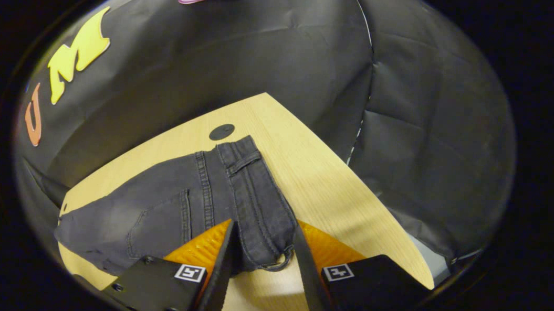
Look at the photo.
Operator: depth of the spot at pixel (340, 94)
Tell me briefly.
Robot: The estimated depth of the spot at pixel (340, 94) from the camera is 488 millimeters.
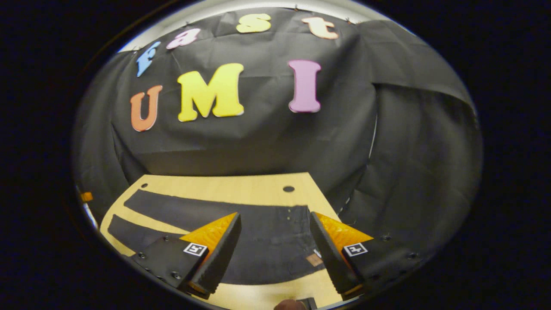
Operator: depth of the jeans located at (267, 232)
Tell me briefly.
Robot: The estimated depth of the jeans located at (267, 232) from the camera is 371 millimeters.
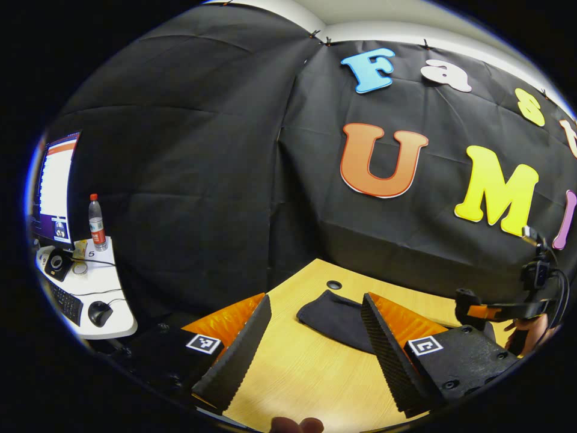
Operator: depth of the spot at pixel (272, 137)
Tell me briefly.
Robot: The estimated depth of the spot at pixel (272, 137) from the camera is 703 millimeters.
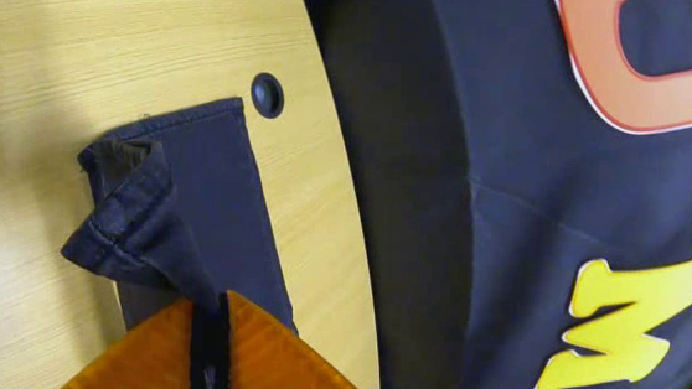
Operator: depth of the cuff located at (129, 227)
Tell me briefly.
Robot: The estimated depth of the cuff located at (129, 227) from the camera is 133 millimeters.
